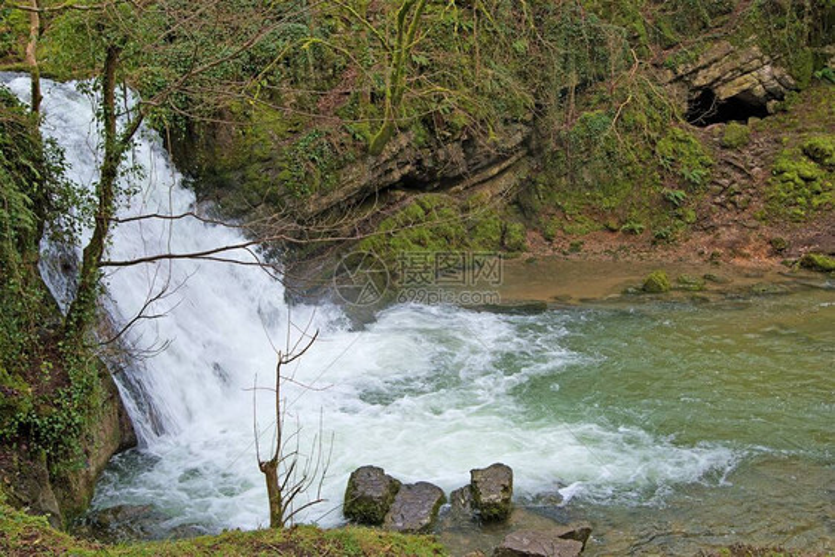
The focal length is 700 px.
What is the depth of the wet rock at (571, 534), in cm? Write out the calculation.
Edge pixels: (555, 531), (585, 546)
Real size ≈ 26.4 cm
Apparent size = sqrt((585 - 555)^2 + (546 - 531)^2) = 34 px
Distance = focal length * real size / apparent size = 700 * 26.4 / 34 = 543.5 cm
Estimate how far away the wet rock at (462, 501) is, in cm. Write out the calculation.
Edge pixels: (467, 484), (467, 519)
Real size ≈ 30.9 cm
Apparent size = 519 - 484 = 35 px
Distance = focal length * real size / apparent size = 700 * 30.9 / 35 = 618.0 cm
